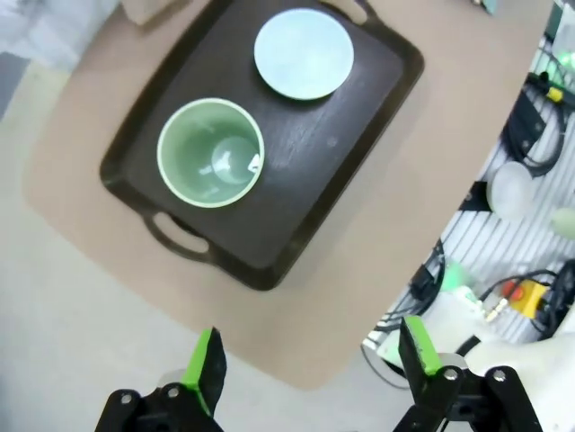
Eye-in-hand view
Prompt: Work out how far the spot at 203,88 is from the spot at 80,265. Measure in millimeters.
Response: Somewhere around 1321 millimeters.

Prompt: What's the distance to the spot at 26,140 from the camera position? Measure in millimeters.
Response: The spot at 26,140 sits about 1228 millimeters away.

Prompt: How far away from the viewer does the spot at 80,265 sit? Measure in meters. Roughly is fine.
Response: It's 1.32 meters away.

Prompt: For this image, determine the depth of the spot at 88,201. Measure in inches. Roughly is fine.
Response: It's roughly 16 inches from the lens.

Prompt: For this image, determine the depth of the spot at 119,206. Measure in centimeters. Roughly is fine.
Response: Depth: 42 centimeters.

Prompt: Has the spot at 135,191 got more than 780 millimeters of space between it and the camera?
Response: Nope

